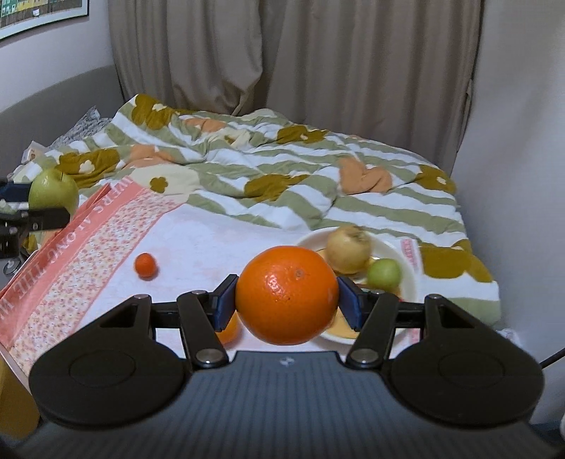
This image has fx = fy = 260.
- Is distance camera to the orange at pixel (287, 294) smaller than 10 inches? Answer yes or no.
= yes
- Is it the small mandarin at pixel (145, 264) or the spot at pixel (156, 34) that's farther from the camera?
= spot at pixel (156, 34)
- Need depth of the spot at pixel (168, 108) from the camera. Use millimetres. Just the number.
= 1090
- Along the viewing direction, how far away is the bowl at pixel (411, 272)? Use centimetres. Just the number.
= 35.4
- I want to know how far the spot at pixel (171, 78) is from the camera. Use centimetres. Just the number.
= 132.1
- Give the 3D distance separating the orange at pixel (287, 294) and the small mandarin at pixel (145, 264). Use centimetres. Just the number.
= 31.3
